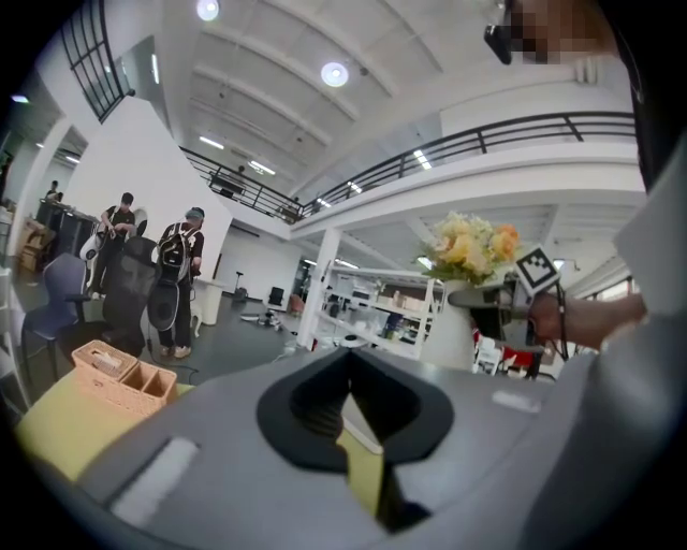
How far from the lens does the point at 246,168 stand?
608.5 cm

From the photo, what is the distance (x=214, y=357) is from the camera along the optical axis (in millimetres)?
1522

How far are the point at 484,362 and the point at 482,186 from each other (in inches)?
204.00

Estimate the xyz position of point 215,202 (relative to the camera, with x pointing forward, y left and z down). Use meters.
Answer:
(2.410, 2.413, -1.237)

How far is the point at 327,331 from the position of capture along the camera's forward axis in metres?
3.123

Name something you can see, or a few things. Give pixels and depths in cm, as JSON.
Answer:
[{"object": "potted flower", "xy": [472, 245], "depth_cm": 21.2}]

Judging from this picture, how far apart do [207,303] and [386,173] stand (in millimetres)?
4407

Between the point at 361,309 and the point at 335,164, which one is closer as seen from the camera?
the point at 361,309

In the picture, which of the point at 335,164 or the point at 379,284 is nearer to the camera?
the point at 379,284

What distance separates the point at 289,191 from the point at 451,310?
9009 millimetres

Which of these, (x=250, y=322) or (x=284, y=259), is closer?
(x=250, y=322)

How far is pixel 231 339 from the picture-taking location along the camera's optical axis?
2.130m

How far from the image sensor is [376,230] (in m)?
3.443

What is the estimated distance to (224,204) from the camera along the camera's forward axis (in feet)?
11.909

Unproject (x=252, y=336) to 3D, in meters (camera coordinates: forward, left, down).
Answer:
(2.556, 1.657, 1.227)

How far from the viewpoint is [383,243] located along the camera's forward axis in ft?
13.246

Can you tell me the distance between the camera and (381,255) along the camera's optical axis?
488.8 centimetres

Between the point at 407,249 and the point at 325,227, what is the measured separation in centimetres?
215.8
